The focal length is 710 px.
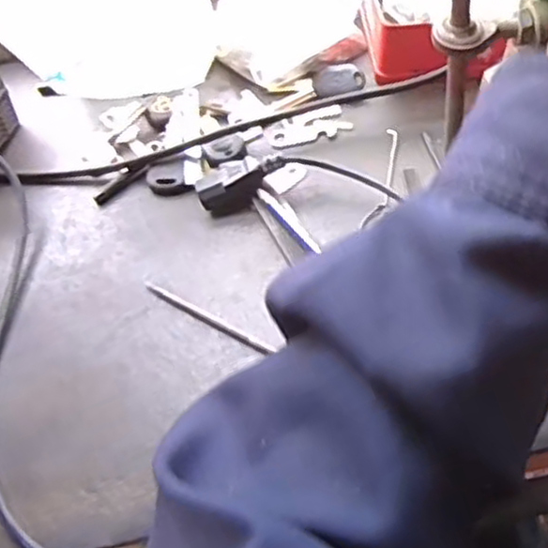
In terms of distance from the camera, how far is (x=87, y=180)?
0.499 meters

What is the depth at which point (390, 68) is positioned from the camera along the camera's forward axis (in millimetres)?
498

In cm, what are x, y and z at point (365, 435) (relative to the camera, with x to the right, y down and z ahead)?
(2.8, 5.0, 21.6)

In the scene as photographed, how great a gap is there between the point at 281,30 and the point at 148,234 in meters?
0.175

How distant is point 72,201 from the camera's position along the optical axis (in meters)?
0.493

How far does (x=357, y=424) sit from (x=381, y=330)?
3.0 cm

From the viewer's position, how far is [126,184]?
19.43 inches

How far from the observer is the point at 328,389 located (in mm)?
226

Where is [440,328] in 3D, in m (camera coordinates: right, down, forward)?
(0.052, 0.017, 0.215)

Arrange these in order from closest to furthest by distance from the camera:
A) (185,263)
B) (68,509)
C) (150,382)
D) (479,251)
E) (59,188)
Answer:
(479,251)
(68,509)
(150,382)
(185,263)
(59,188)

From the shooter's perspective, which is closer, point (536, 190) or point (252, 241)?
point (536, 190)

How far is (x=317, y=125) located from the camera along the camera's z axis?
0.494 m

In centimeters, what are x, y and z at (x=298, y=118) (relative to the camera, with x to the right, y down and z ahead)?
(1.9, -10.5, 49.9)

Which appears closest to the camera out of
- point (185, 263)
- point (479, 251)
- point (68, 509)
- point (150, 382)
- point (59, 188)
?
point (479, 251)

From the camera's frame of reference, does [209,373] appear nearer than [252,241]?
Yes

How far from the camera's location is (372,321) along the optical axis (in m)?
0.220

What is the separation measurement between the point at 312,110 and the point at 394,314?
0.308 meters

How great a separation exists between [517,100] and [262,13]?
0.325 m

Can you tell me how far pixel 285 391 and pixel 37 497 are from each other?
7.82 inches

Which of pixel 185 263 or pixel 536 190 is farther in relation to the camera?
pixel 185 263

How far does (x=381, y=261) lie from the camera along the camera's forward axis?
0.229 metres

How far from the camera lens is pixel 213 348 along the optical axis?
1.345 ft

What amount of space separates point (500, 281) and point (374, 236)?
45 millimetres
